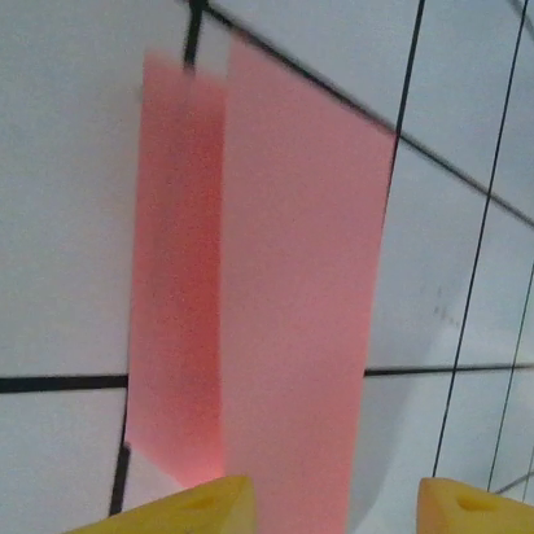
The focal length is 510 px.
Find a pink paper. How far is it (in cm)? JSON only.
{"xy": [175, 307], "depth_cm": 14.2}
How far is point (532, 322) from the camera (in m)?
0.386
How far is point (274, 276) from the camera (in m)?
0.170
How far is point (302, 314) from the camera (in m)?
0.184
